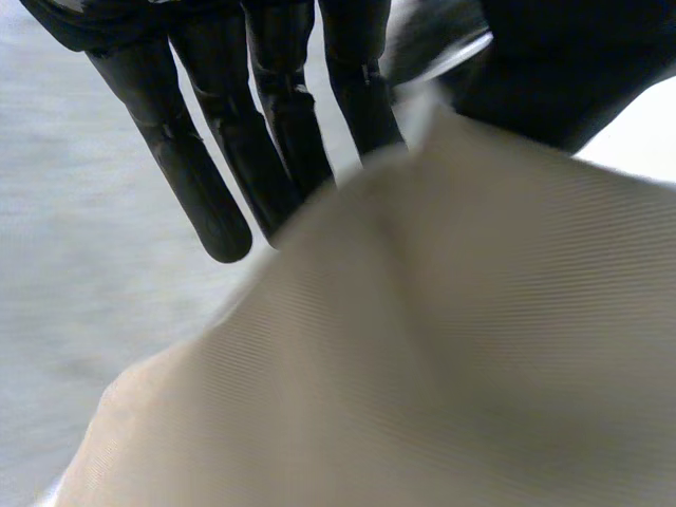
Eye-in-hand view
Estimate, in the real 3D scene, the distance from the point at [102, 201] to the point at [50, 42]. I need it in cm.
26.0
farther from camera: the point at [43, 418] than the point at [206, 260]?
nope
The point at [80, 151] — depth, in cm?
64.0
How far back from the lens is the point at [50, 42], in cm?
64.3
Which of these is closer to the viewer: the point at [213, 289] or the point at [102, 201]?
point at [102, 201]
